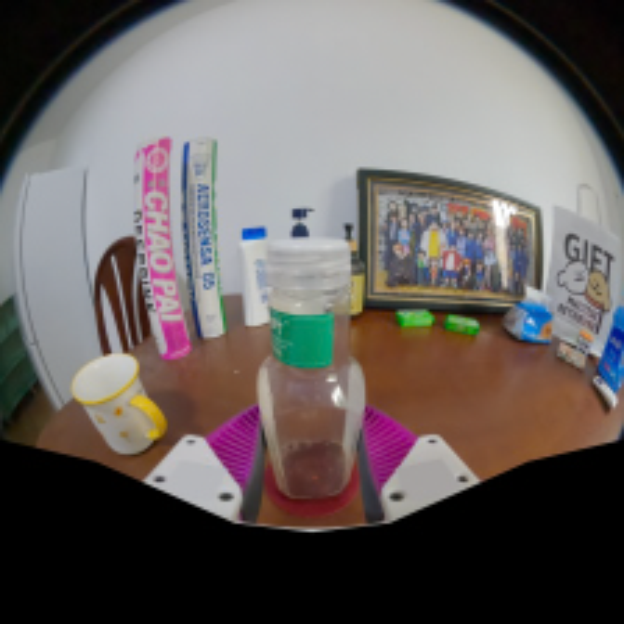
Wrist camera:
the wooden table at (x=502, y=391) depth from viewpoint (m) = 0.267
point (x=427, y=118) depth (m) = 0.467
distance the wooden table at (x=502, y=391) to point (x=480, y=377) (m) = 0.050
Euclidean point (x=405, y=257)–point (x=129, y=388) (m) = 0.583
closer to viewer point (x=438, y=338) vs point (x=132, y=252) = point (x=438, y=338)
camera range to point (x=129, y=388) (m) = 0.171
